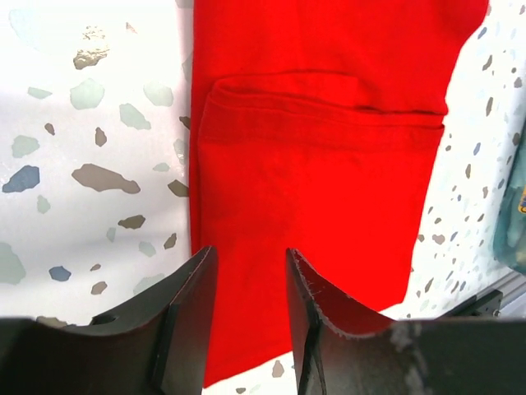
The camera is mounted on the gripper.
(1) Lateral offset, tool tip to the red cloth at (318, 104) (millimetres)?
Solution: right 40 mm
(2) What distance is the red cloth from the camera at (millimetres)?
Solution: 198 mm
